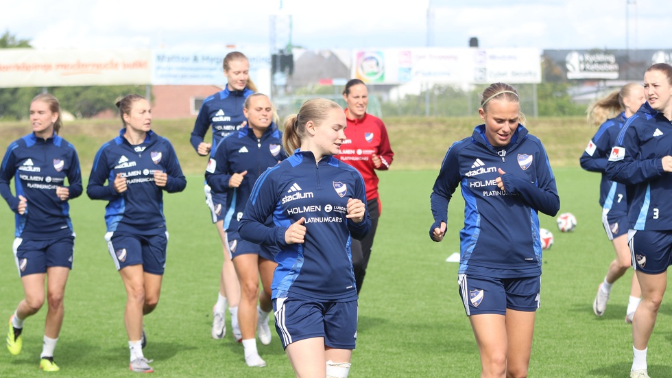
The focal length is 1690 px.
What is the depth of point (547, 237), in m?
25.766
